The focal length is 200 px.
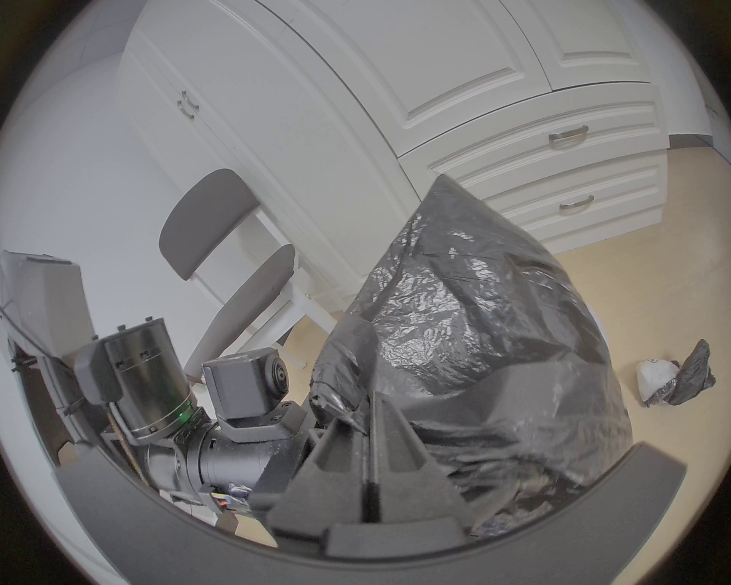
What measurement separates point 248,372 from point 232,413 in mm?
25

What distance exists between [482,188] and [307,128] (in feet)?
1.506

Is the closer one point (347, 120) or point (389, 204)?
point (347, 120)

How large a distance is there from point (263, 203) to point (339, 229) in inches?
11.52

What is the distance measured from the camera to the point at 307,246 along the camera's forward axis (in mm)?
708

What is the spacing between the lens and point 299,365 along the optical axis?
85.8 centimetres

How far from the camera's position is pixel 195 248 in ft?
1.679

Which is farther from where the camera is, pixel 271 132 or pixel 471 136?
pixel 271 132

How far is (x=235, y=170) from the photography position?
1.700 ft

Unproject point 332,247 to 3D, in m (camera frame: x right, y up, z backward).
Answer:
(-0.115, 0.160, -0.682)

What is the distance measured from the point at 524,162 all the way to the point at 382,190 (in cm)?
35.7

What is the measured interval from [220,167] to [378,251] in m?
0.641

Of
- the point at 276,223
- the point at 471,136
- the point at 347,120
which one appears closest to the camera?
the point at 471,136

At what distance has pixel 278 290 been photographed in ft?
1.014

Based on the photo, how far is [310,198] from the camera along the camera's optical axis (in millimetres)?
554

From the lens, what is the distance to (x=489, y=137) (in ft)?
1.021

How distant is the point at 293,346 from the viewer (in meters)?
1.049

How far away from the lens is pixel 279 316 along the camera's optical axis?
349 mm

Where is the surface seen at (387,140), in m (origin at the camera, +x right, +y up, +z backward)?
(0.052, 0.354, -0.388)

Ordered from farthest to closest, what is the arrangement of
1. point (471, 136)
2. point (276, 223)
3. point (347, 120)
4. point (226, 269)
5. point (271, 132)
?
point (226, 269)
point (276, 223)
point (271, 132)
point (347, 120)
point (471, 136)

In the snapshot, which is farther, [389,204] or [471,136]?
[389,204]

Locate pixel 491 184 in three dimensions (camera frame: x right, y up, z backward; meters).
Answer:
(0.299, 0.258, -0.384)

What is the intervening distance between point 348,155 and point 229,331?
479mm
